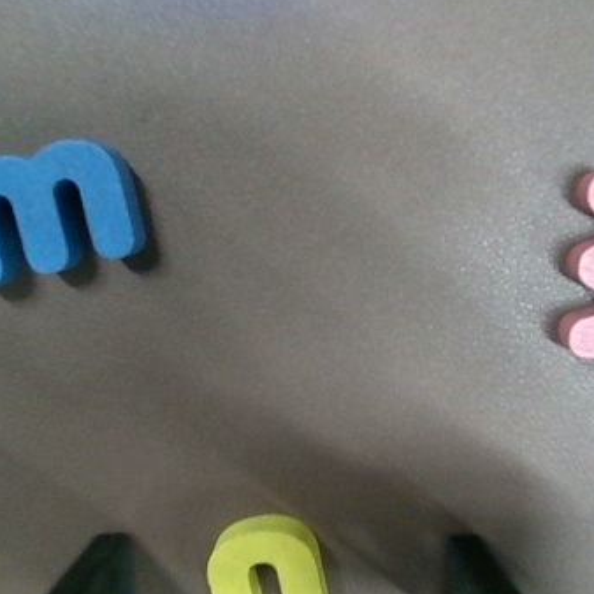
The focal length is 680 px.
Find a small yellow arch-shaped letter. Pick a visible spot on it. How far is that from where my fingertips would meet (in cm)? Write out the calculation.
Where the fingertips would meet: pixel (291, 550), depth ≈ 16.4 cm
Small yellow arch-shaped letter: pixel (280, 542), depth ≈ 13.8 cm
Ahead = object depth − fingertip depth = 13.8 − 16.4 = -2.6 cm
Right of the fingertips ≈ -0.1 cm
Down from the fingertips ≈ -1.1 cm
Straight-line distance = √(ahead² + right² + down²) = √((-2.6)² + (-0.1)² + (-1.1)²) = 2.8 cm
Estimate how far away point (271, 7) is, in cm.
13.1
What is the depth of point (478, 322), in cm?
13.8
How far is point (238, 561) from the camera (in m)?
0.138
